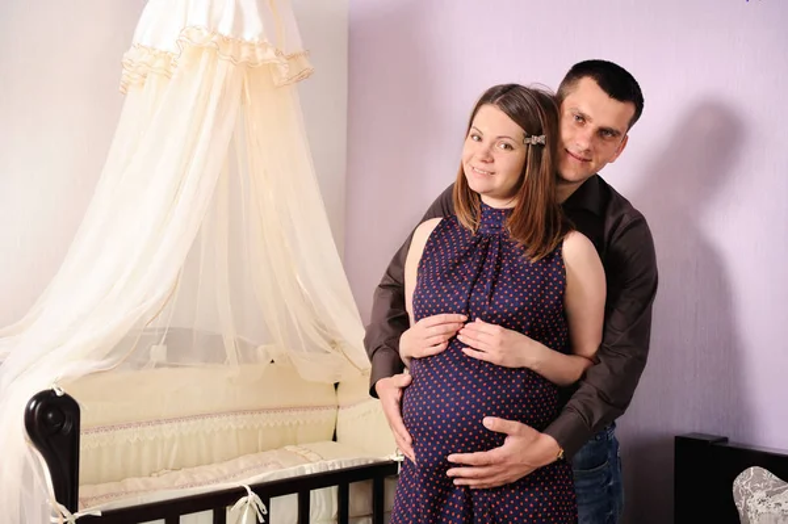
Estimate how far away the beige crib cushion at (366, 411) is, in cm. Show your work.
Opposite edges: (353, 378), (382, 456)
True span ~ 27.8 cm
Span in pixels = sqrt((382 - 353)**2 + (456 - 378)**2) = 83 px
Focal length ~ 850 px
Depth = focal length * true span / span in pixels = 850 * 27.8 / 83 = 284.7 cm
